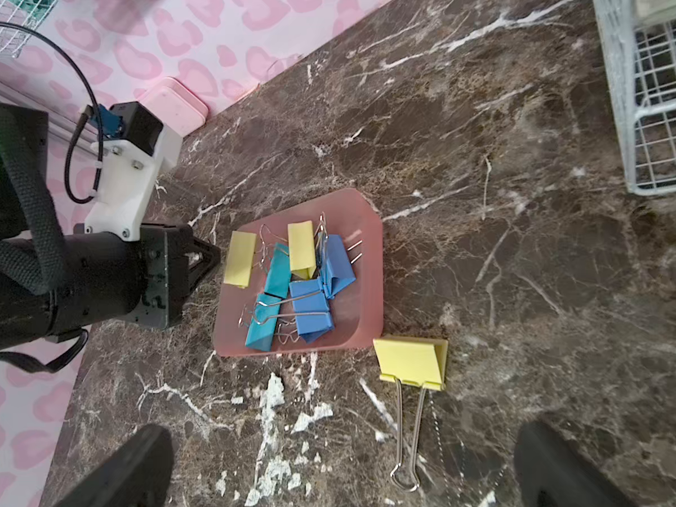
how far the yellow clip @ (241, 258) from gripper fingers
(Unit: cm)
33.6 cm
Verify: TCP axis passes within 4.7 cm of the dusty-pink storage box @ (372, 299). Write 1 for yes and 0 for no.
0
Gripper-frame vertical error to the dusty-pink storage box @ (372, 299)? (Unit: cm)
9.6 cm down
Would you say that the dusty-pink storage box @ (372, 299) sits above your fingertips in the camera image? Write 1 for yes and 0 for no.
1
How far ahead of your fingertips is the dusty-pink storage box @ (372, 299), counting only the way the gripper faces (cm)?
18.8 cm
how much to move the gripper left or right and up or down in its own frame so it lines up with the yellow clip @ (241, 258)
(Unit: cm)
10.8 cm left, then 12.3 cm down
